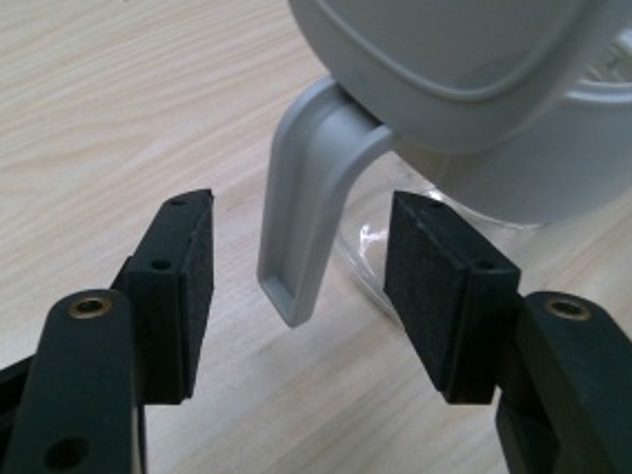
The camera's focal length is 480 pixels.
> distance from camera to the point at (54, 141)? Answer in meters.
Roughly 0.215 meters from the viewpoint.
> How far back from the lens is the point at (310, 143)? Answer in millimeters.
I'd say 95 millimeters.
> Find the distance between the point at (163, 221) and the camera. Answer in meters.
About 0.095 meters.
